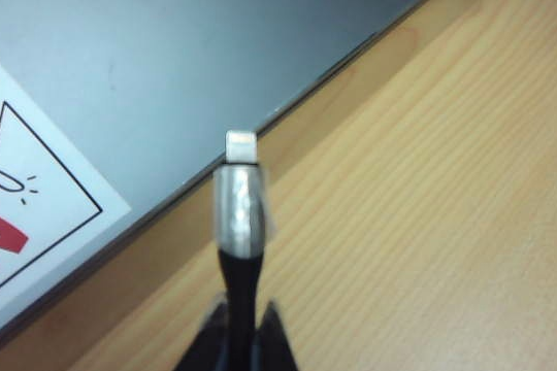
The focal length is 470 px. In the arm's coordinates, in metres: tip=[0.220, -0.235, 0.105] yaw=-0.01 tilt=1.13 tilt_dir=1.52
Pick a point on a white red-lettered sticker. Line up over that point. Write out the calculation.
White red-lettered sticker: pixel (30, 202)
Going straight down, the gripper lands at: (244, 319)
Gap right in the image ≈ -0.073 m
Gap up in the image ≈ 0.047 m
Image right, in the arm's axes = (cos(yaw), sin(yaw)) = (cos(-0.01), sin(-0.01)) = (1.000, -0.010)
Image up, in the arm's axes = (-sin(yaw), cos(yaw)) = (0.010, 1.000)
Move = gap right * image right + gap up * image up = -0.073 * (1.000, -0.010) + 0.047 * (0.010, 1.000) = (-0.073, 0.048) m
New position = tip + move = (0.220, -0.235) + (-0.073, 0.048) = (0.147, -0.187) m
Length of the move = sqrt((-0.073)^2 + 0.048^2) = 0.087 m
Already lined up (within 0.02 m)? 0.087 >= 0.02, so no
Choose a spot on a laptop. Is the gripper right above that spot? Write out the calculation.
Laptop: pixel (135, 22)
Going straight down, the gripper lands at: (244, 319)
Gap right in the image ≈ -0.055 m
Gap up in the image ≈ 0.133 m
Image right, in the arm's axes = (cos(yaw), sin(yaw)) = (cos(-0.01), sin(-0.01)) = (1.000, -0.010)
Image up, in the arm's axes = (-sin(yaw), cos(yaw)) = (0.010, 1.000)
Move = gap right * image right + gap up * image up = -0.055 * (1.000, -0.010) + 0.133 * (0.010, 1.000) = (-0.054, 0.134) m
New position = tip + move = (0.220, -0.235) + (-0.054, 0.134) = (0.166, -0.101) m
Length of the move = sqrt((-0.054)^2 + 0.134^2) = 0.144 m
Lined up (within 0.02 m)? 0.144 >= 0.02, so no
